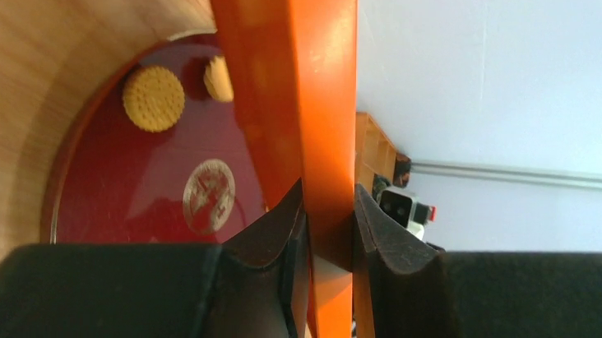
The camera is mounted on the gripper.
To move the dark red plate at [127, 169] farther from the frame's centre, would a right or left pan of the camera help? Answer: right
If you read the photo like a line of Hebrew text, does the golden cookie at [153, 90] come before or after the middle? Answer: after
